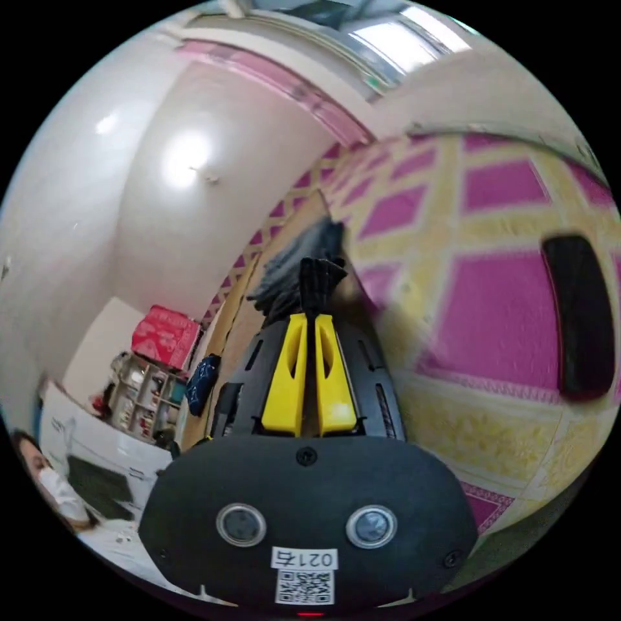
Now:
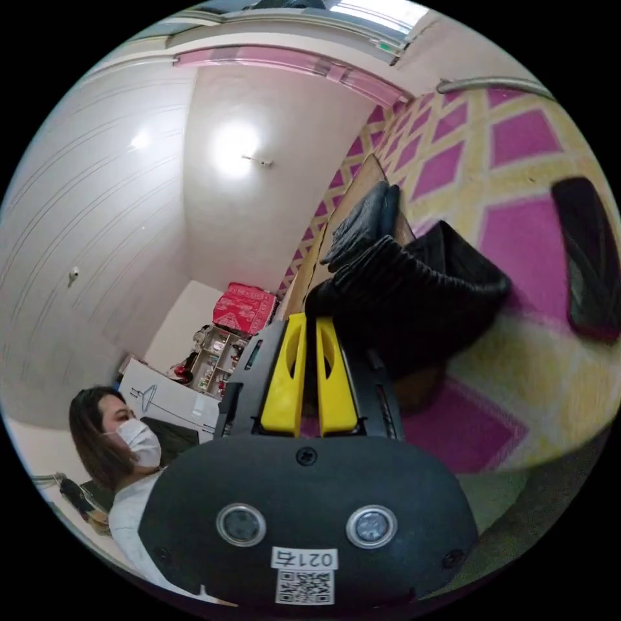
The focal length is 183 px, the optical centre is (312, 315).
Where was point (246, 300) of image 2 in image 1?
[168, 327]
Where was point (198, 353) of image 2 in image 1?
[115, 384]
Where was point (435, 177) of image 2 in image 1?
[388, 218]
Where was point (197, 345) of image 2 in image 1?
[114, 375]
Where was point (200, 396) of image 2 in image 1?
[122, 435]
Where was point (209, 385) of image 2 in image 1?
[129, 422]
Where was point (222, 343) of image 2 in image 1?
[141, 375]
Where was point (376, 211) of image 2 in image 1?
[316, 246]
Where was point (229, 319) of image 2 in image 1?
[149, 348]
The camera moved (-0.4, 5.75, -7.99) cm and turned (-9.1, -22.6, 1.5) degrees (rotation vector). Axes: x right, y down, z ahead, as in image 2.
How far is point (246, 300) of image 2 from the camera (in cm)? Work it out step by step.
In image 1: (168, 327)
Lens distortion: too large to triangulate
Estimated depth ≈ 354.5 cm
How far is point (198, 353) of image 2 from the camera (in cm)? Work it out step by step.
In image 1: (115, 384)
Lens distortion: too large to triangulate
Estimated depth ≈ 306.4 cm
